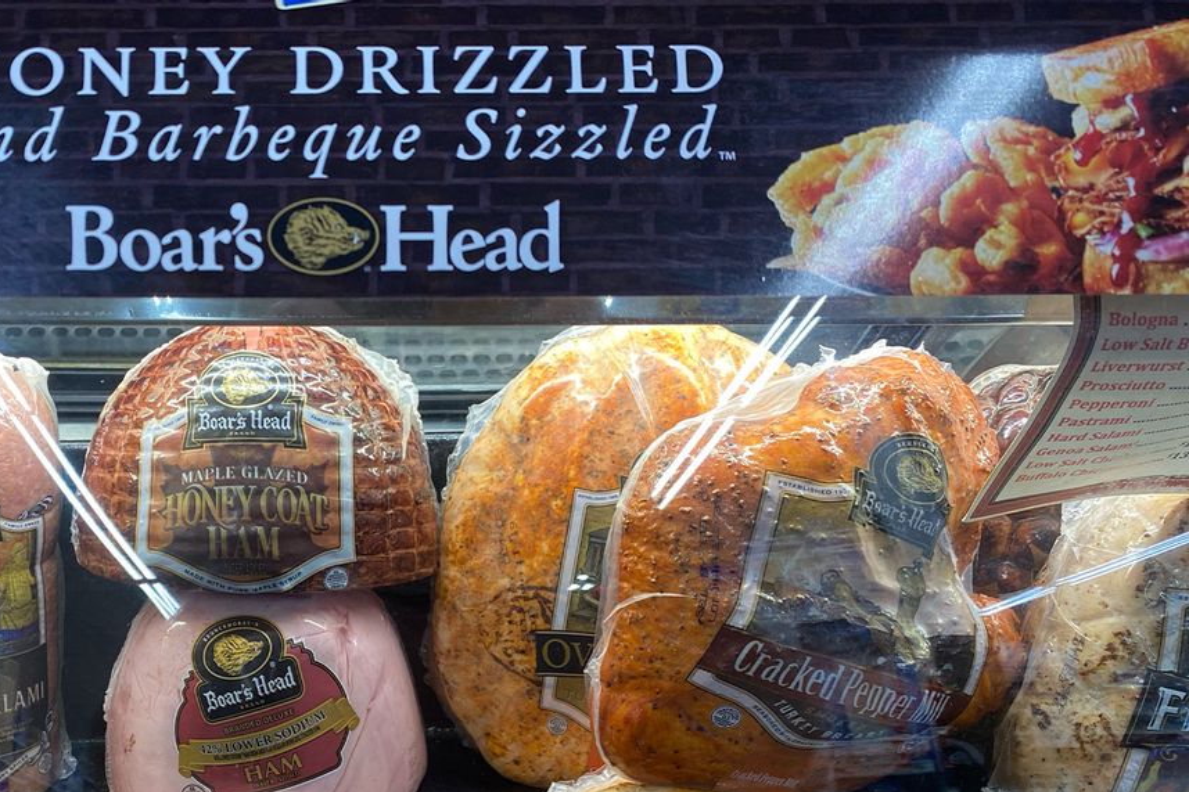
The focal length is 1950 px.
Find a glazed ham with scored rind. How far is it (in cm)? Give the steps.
Pixel: (255, 467)
Edges: (89, 454), (431, 483)
Span in the image = √((431 − 89)² + (483 − 454)²) = 343 px
Real span ≈ 16.2 cm
Depth = focal length × real span ÷ span in the image = 1950 × 16.2 ÷ 343 = 92.1 cm
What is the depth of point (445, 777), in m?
1.001
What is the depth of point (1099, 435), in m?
0.829
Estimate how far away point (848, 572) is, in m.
0.840
